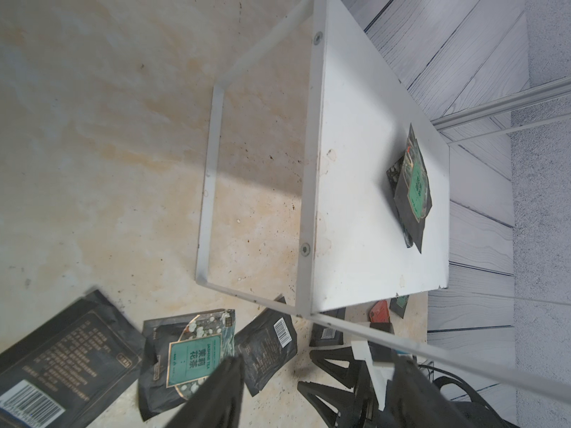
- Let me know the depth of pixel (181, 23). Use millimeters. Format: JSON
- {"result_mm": 264}
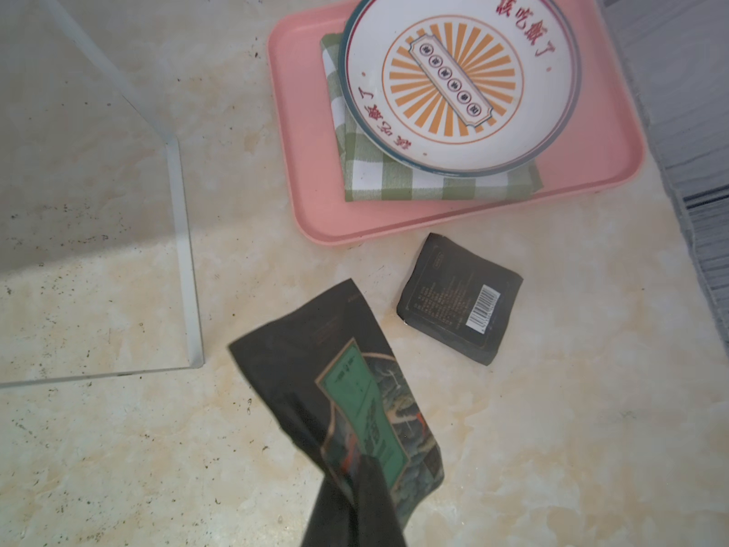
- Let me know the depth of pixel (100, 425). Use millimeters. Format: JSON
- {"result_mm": 234}
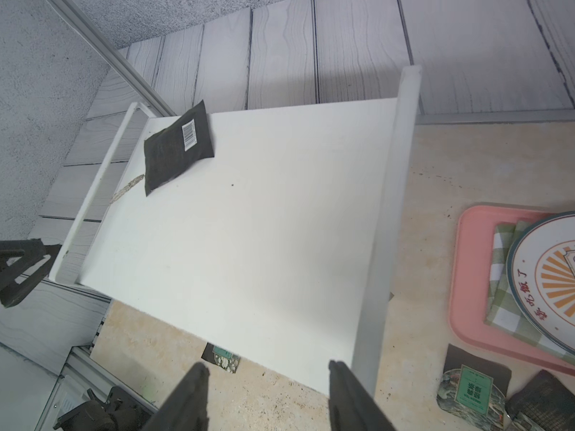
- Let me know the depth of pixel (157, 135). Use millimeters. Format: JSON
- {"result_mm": 276}
